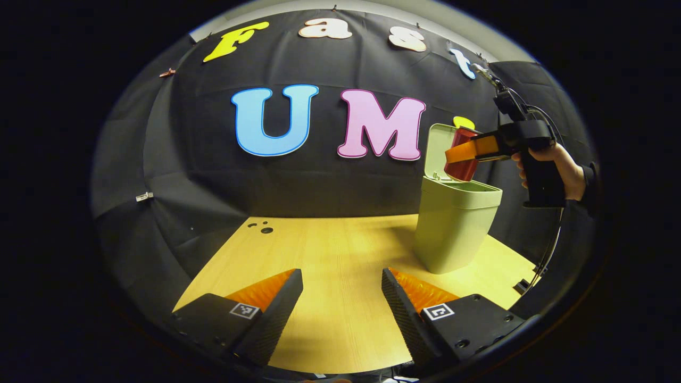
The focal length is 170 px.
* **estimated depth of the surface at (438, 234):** 388 mm
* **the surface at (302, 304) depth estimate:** 315 mm
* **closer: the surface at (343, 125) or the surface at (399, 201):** the surface at (343, 125)
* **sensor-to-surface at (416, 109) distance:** 585 mm
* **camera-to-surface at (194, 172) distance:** 537 mm
